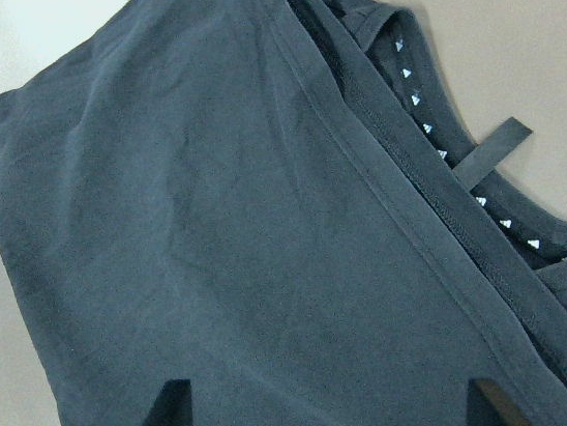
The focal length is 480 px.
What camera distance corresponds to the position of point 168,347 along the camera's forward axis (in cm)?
35.3

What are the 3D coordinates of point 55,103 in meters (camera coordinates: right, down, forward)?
(-0.210, -0.101, 0.443)

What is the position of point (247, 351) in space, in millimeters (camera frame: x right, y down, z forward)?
(-24, 94, 325)

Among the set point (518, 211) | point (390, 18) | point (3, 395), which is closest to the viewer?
point (518, 211)

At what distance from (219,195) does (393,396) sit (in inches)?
7.36

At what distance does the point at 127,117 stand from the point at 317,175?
18.6 centimetres

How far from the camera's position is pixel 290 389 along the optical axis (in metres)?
0.310

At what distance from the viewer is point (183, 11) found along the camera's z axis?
41.7 centimetres

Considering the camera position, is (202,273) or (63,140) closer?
(202,273)

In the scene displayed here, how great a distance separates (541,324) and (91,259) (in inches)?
13.14

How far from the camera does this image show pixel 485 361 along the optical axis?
275mm

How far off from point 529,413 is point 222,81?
31.2 cm

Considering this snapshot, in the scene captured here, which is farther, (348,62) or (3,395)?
(3,395)

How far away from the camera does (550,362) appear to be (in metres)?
0.262

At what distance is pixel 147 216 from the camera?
38.6cm

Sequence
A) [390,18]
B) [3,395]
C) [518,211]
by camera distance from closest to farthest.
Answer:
1. [518,211]
2. [390,18]
3. [3,395]

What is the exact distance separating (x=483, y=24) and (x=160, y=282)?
0.969 ft

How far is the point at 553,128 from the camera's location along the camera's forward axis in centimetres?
29.0

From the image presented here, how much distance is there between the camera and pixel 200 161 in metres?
0.379

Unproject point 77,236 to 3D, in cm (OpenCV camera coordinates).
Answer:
(-17.5, 2.0, 40.7)

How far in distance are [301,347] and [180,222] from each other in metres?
0.134

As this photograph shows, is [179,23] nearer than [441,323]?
No

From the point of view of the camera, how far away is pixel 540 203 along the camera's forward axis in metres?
0.282
